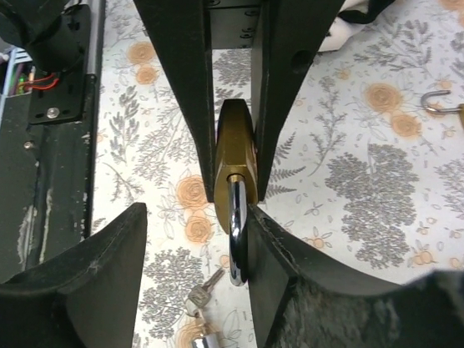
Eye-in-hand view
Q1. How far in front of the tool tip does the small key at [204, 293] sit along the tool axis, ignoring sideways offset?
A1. 46 millimeters

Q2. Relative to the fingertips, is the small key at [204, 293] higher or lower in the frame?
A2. lower

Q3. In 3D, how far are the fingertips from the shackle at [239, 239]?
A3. 29 millimeters

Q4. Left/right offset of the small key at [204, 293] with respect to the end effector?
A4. 8 millimeters to the right

